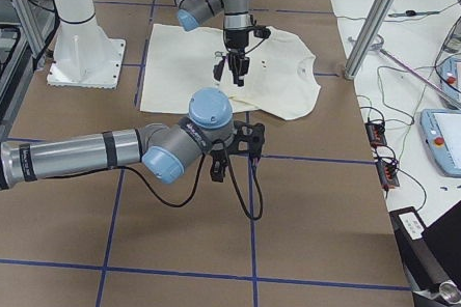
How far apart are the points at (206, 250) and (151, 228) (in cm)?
16.7
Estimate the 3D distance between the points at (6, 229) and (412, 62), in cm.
171.9
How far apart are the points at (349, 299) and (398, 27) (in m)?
1.413
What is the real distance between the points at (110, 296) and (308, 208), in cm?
61.3
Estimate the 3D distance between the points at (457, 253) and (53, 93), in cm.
130.7
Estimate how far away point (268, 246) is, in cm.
105.8
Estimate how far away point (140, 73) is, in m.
1.457
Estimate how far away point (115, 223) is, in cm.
109.8
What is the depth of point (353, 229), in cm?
109.2
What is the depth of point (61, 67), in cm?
145.3
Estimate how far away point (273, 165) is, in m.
1.218
